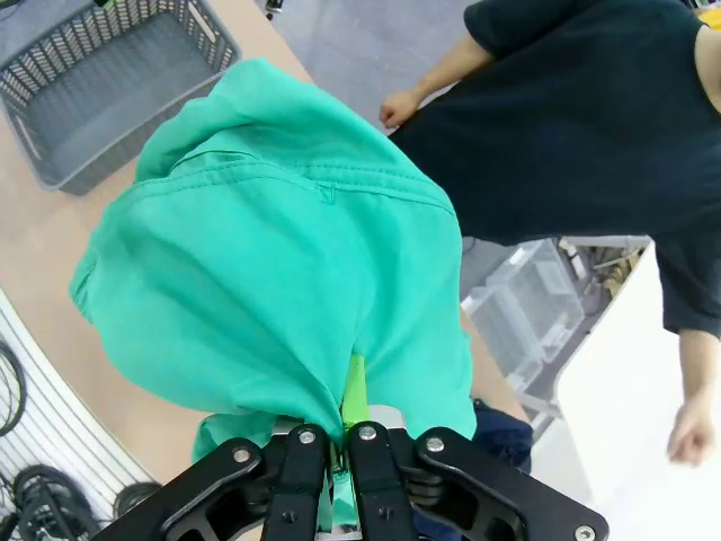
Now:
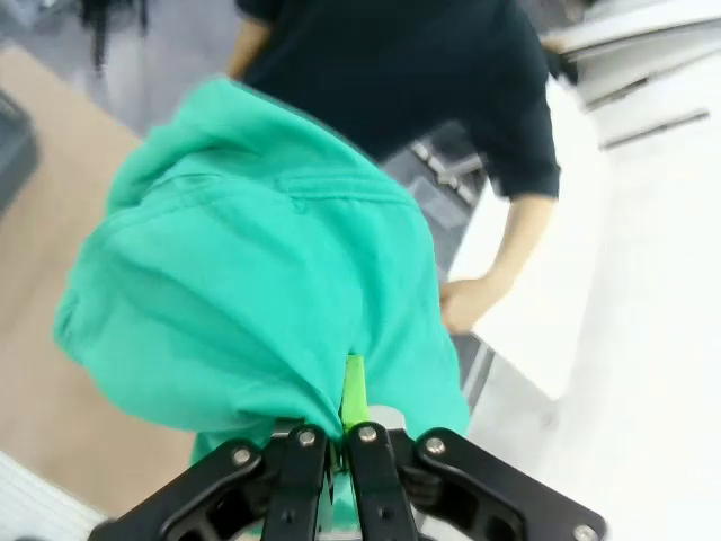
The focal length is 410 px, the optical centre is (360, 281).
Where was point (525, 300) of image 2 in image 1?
[611, 402]
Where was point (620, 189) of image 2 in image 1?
hidden
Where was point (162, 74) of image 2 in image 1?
[332, 41]
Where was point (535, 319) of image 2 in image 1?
[612, 422]
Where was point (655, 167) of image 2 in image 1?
out of view
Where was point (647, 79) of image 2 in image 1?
out of view
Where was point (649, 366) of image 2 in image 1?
[676, 495]
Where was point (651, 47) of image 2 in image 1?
out of view
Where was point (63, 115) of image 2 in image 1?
[262, 57]
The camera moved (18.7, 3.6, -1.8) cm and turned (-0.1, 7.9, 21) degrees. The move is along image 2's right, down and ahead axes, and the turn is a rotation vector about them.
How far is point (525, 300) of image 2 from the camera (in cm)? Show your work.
In image 1: (611, 402)
Lens distortion: too large to triangulate
Depth by eye ≈ 109.0 cm
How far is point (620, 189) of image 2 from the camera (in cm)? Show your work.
In image 1: hidden, so can't triangulate
Depth by eye ≈ 203.8 cm
